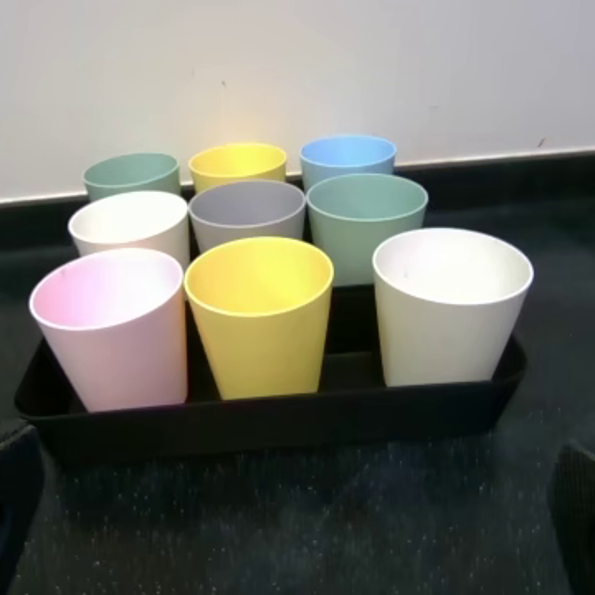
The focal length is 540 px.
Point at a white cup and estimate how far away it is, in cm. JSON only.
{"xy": [453, 275], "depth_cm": 32.8}
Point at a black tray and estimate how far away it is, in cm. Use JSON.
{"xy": [357, 412], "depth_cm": 28.9}
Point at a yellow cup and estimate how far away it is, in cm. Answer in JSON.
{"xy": [258, 281], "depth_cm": 32.8}
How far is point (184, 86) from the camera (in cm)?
48.7
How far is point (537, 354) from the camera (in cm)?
35.9
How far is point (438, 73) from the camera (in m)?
0.490
